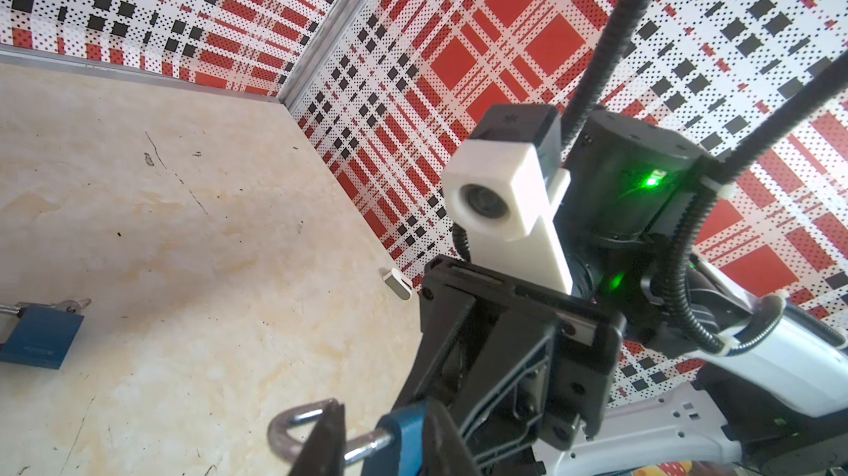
Could you work out how far sideways the hand has to go to line up with the blue padlock near (x=390, y=470)? Right 0.4 cm.
up/down in my cam frame to face the blue padlock near (x=390, y=470) Down.
tcp to the blue padlock near (x=390, y=470) along the approach axis, how far 0.7 cm.
